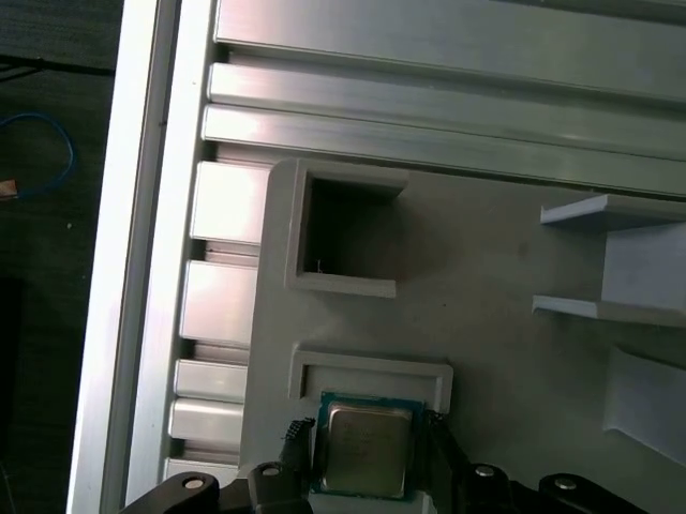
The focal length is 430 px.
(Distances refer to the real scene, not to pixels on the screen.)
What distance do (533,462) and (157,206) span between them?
0.598 ft

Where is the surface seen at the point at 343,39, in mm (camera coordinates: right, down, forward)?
(0, -90, 170)

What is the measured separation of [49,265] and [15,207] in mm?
160

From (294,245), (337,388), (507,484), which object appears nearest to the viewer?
(507,484)

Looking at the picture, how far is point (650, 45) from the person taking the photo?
0.568 feet

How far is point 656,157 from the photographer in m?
0.174

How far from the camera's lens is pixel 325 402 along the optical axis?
15.2 centimetres

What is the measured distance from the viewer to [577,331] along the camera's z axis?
0.166 m

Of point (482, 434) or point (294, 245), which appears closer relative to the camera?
point (294, 245)

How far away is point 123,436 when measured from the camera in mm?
172

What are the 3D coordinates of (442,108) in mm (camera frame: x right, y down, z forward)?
(40, -63, 172)

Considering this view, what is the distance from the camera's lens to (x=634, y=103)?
17.5 cm

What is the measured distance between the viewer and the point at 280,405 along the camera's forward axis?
0.162m

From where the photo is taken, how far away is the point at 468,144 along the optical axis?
0.563 ft

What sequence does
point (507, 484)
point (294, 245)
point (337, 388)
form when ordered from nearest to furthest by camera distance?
point (507, 484)
point (294, 245)
point (337, 388)

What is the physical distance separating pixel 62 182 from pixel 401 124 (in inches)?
42.83

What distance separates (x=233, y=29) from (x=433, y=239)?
0.116 meters

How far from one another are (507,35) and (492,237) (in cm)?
8.4

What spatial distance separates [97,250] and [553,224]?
7.10 inches

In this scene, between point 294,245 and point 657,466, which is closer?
point 294,245

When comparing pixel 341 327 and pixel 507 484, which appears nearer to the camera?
pixel 507 484

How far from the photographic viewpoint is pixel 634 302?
0.494ft

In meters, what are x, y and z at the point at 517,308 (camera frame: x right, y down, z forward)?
(0.068, 0.018, 0.166)
